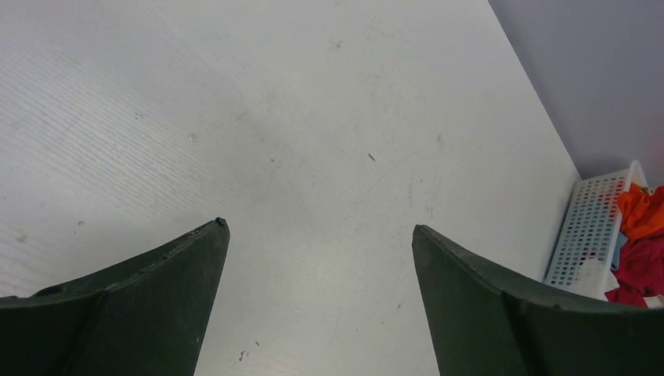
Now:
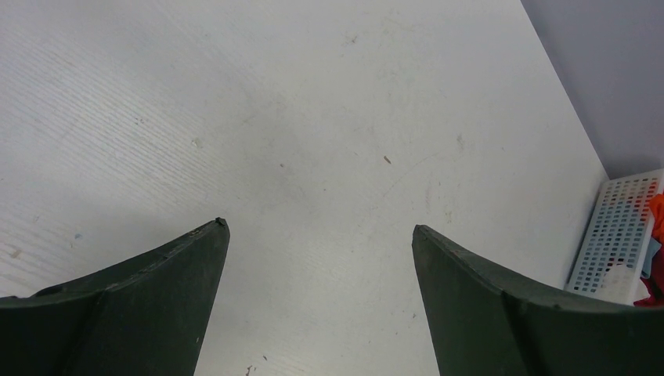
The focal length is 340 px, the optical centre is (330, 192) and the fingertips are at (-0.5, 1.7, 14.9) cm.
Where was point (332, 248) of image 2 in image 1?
[321, 239]
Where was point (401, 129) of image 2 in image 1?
[384, 128]
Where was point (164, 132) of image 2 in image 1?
[162, 127]
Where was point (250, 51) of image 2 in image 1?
[243, 53]
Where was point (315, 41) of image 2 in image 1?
[303, 46]
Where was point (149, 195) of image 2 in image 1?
[148, 186]
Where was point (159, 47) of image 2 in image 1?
[158, 48]
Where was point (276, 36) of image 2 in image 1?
[266, 40]
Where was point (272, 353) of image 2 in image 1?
[263, 339]
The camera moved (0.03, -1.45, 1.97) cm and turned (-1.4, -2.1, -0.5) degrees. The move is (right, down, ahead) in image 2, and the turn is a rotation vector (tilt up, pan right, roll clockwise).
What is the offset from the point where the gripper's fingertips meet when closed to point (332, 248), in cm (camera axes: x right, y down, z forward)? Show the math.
Same point in image 1: (321, 239)
Lens distortion: small
Corrected for the turn = (321, 239) rotated by (1.4, 2.1, 0.5) degrees = (333, 231)
Shift in y = 231 - 248 = -17 px
Pixels from centre = 231 - 192 = 39 px
Depth = (focal length * move down - pixels from centre * move ahead) / shift = (340 * (-1.45) - 39 * 1.97) / (-17) = (-493 - 76.83) / (-17) = -569.83 / (-17) = 33.5 cm
Right of the camera = (x - centre x) * depth / focal length = (332 - 330) * 33.5 / 340 = 0.2 cm
Down from the camera = (y - centre y) * depth / focal length = (248 - 192) * 33.5 / 340 = 5.5 cm
Offset = (right, down, depth) - fingertips = (0.2, 5.5, 33.5) - (-0.5, 1.7, 14.9) = (0.7, 3.8, 18.6) cm
Between the fingers? no
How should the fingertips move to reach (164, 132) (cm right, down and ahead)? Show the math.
Same point in image 1: (162, 127)
Lens distortion: small
Corrected for the turn = (162, 127) rotated by (1.4, 2.1, 0.5) degrees = (177, 118)
Shift in y = 118 - 132 = -14 px
Pixels from centre = 118 - 192 = -74 px
Depth = (focal length * move down - pixels from centre * move ahead) / shift = (340 * (-1.45) - (-74) * 1.97) / (-14) = (-493 - (-145.78)) / (-14) = -347.22 / (-14) = 24.8 cm
Right of the camera = (x - centre x) * depth / focal length = (164 - 330) * 24.8 / 340 = -12.1 cm
Down from the camera = (y - centre y) * depth / focal length = (132 - 192) * 24.8 / 340 = -4.4 cm
Offset = (right, down, depth) - fingertips = (-12.1, -4.4, 24.8) - (-0.5, 1.7, 14.9) = (-11.6, -6.1, 9.9) cm
Between the fingers? no
